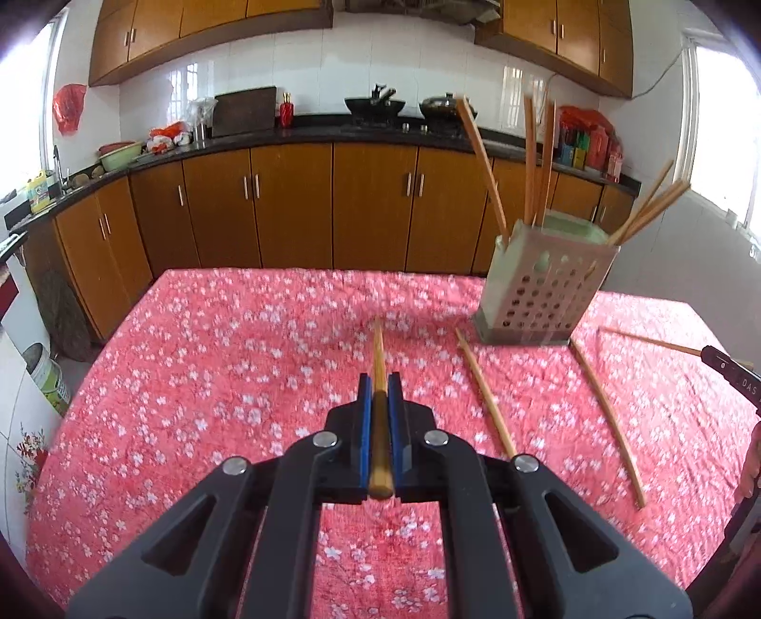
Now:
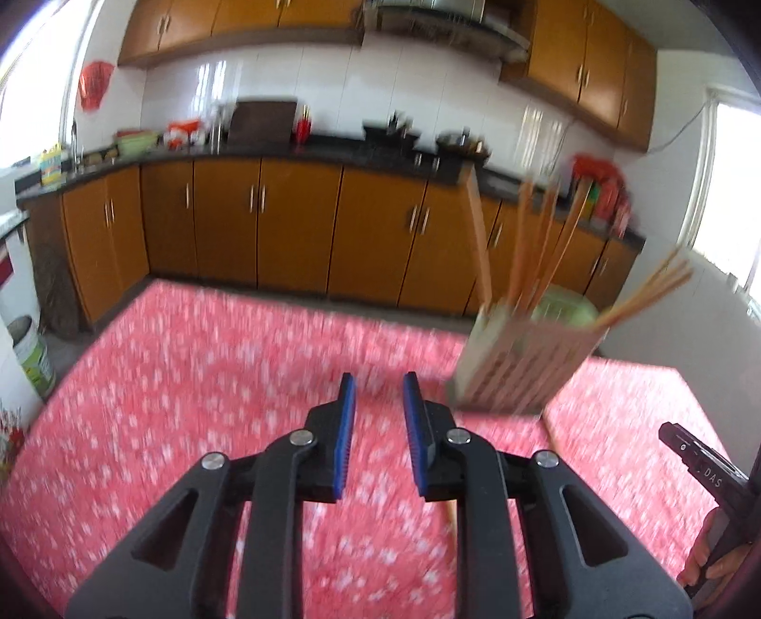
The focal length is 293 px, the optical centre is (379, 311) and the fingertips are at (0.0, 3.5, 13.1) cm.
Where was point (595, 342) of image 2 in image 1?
[610, 257]
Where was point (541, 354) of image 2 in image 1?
[561, 277]
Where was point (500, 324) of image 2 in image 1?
[519, 244]
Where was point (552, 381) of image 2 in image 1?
[574, 306]
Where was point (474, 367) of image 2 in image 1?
[500, 296]
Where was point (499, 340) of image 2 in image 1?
[522, 262]
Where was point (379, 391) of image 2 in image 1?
[410, 333]
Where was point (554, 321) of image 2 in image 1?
[571, 238]
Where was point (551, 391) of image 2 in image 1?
[575, 318]
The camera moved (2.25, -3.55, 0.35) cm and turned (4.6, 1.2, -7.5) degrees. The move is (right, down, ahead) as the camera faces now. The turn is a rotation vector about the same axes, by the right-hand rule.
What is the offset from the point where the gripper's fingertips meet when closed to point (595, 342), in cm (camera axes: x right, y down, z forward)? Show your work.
Match in image 1: (610, 257)
Lens distortion: too large to triangulate
Depth ≈ 24.1 cm
Right of the camera ≈ 22.4 cm
Down from the camera ≈ 3.3 cm
From the fingertips = (right, down, depth) - fingertips = (22.4, 3.3, 24.1) - (0.0, 3.5, 13.1) = (22.4, -0.2, 11.0) cm
Between the fingers? no
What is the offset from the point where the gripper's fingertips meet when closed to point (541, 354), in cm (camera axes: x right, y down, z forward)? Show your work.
Match in image 1: (561, 277)
Lens distortion: too large to triangulate
Depth ≈ 25.4 cm
Right of the camera ≈ 15.9 cm
Down from the camera ≈ 4.2 cm
From the fingertips = (right, down, depth) - fingertips = (15.9, 4.2, 25.4) - (0.0, 3.5, 13.1) = (15.9, 0.7, 12.3) cm
Between the fingers? no
